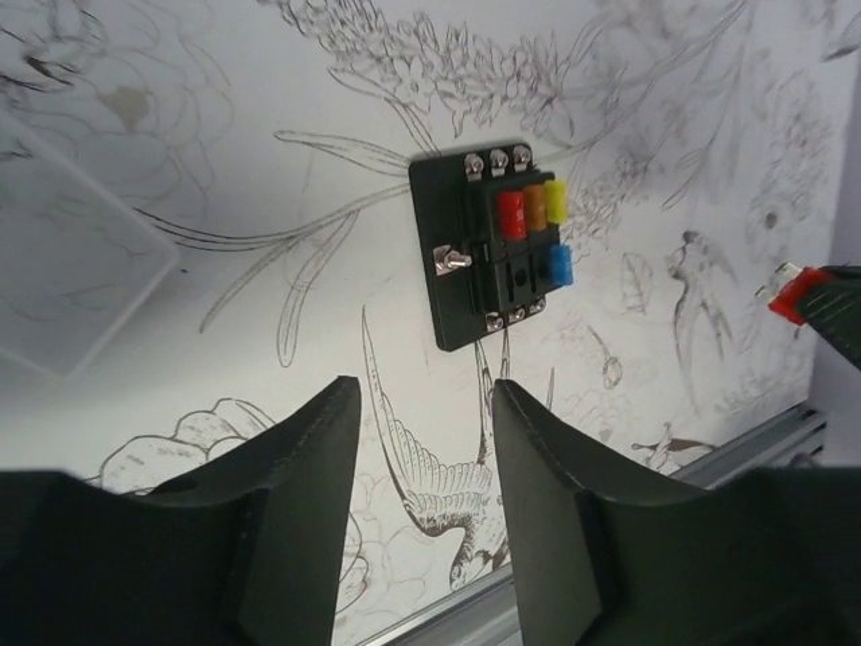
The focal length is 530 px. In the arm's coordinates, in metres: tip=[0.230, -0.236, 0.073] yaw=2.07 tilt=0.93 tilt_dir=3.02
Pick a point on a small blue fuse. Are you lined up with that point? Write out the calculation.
Small blue fuse: pixel (560, 255)
Spot straight below the gripper: (305, 348)
Offset right in the image ≈ 0.116 m
Offset up in the image ≈ 0.035 m
Image right, in the arm's axes = (cos(yaw), sin(yaw)) = (cos(2.07), sin(2.07)) = (-0.479, 0.878)
Image up, in the arm's axes = (-sin(yaw), cos(yaw)) = (-0.878, -0.479)
Move = offset right × image right + offset up × image up = 0.116 × (-0.479, 0.878) + 0.035 × (-0.878, -0.479) = (-0.086, 0.085) m
New position = tip + move = (0.230, -0.236) + (-0.086, 0.085) = (0.144, -0.151) m
Distance to move = √((-0.086)² + 0.085²) = 0.121 m
Lined up (within 0.02 m)? 0.121 ≥ 0.02, so no
